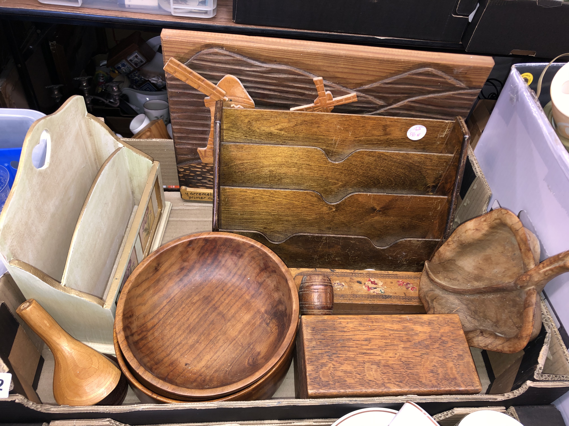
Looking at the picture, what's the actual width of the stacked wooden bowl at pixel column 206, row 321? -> 8.9 inches.
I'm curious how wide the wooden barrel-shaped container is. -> 1.7 inches.
